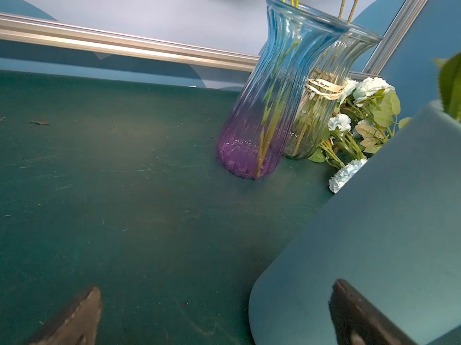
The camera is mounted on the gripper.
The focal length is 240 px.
Input: how far to the teal vase located at (437, 231) from the fingertips
Output: Around 3.7 inches
